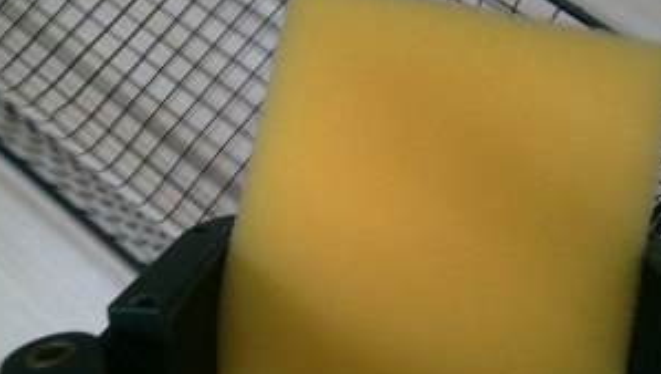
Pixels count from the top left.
<question>How far from the camera would you say point <498, 178> is?</question>
<answer>7.6 cm.</answer>
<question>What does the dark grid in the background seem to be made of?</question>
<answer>Thin metal wire</answer>
<question>How far is the yellow sponge @ <429, 251> from me, looking through this camera?</question>
<answer>7.6 cm.</answer>
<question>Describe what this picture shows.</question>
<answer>A soft yellow block, likely a sponge, fills much of the view between black gripper parts, with a dark wire mesh basket on a pale surface behind it.</answer>
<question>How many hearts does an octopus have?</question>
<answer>Three hearts</answer>
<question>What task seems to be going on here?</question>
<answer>A gripper seems to be moving a yellow sponge into or out of a wire basket.</answer>
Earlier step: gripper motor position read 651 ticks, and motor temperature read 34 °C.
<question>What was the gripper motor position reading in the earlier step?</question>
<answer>The gripper motor position read 651 ticks.</answer>
<question>Distance, point <177, 136> to point <219, 189>?</question>
<answer>3.4 cm.</answer>
<question>Is point <312, 275> nearer the camera than the basket @ <65, 76>, or is it the reverse?</question>
<answer>Point <312, 275>.</answer>
